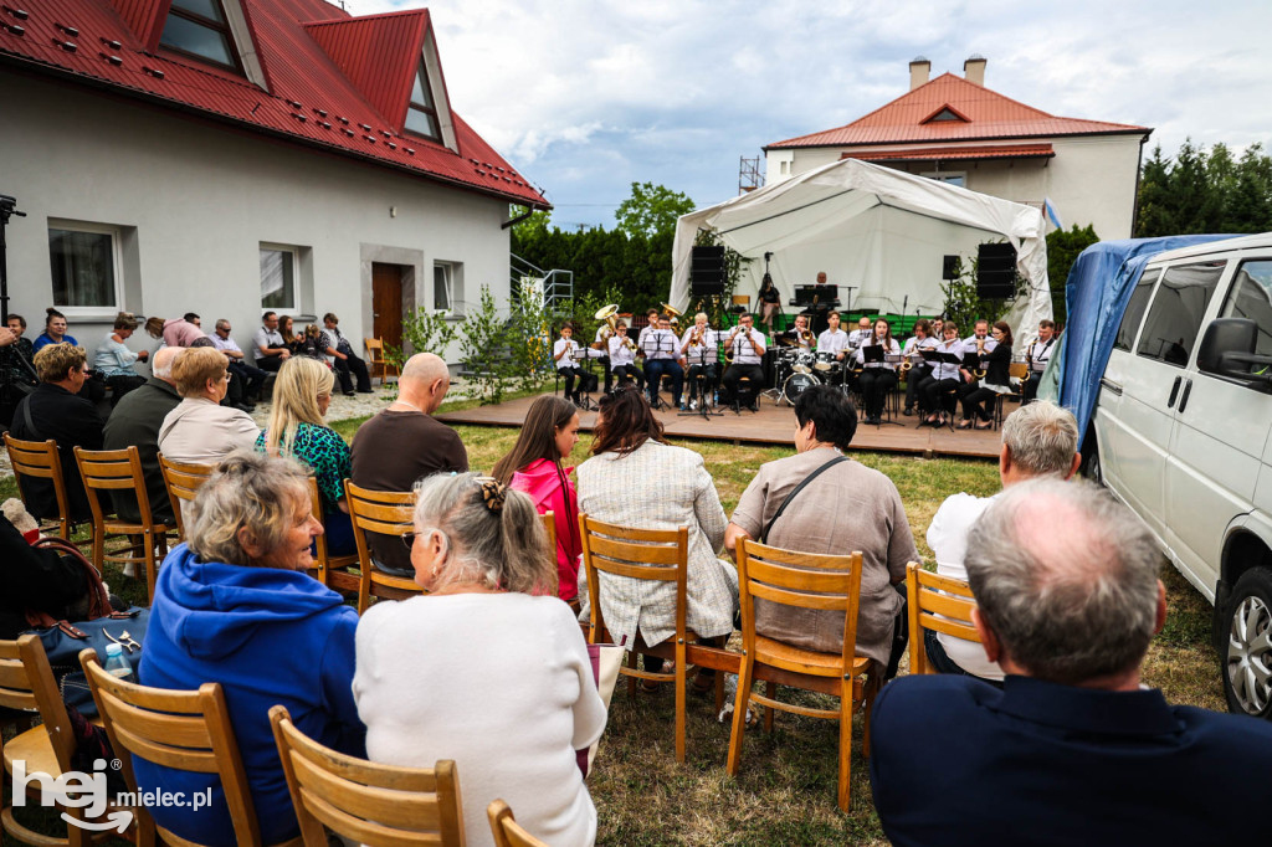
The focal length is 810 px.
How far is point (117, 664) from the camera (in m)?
2.312
